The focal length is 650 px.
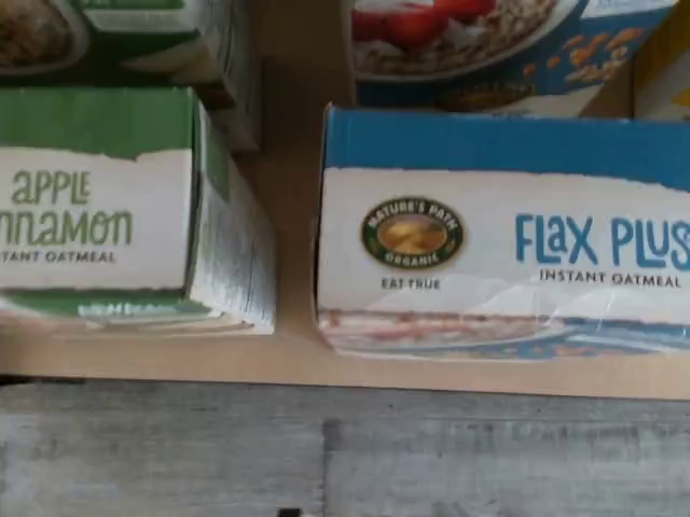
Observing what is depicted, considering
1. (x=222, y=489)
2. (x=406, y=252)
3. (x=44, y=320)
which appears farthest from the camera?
(x=222, y=489)

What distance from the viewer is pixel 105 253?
0.187m

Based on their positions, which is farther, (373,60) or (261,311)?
(261,311)

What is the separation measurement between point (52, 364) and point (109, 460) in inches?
4.23

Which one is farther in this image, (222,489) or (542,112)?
(222,489)

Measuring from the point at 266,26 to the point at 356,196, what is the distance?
0.852 ft

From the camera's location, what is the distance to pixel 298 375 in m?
0.386

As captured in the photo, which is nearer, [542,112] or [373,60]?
[373,60]

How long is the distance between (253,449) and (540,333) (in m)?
0.297

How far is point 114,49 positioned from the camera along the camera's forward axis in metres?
0.262

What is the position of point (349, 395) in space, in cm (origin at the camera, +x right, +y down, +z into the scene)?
(-0.3, 8.9, 46.0)

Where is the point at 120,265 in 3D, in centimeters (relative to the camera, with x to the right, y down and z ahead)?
(-6.7, -0.1, 18.6)

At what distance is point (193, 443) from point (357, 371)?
150 millimetres

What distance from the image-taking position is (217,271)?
0.714 ft

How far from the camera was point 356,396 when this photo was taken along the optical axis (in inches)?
18.11

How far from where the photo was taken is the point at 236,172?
25.6cm

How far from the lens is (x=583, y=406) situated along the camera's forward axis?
45.7cm

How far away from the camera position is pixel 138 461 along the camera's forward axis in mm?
459

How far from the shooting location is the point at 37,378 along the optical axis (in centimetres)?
39.5

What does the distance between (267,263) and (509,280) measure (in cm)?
18.7

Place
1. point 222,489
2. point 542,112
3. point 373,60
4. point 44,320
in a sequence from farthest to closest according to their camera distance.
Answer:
point 222,489
point 542,112
point 373,60
point 44,320

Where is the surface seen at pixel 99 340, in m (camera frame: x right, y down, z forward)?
(-0.150, 0.042, 0.385)

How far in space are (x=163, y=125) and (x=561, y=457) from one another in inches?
14.60
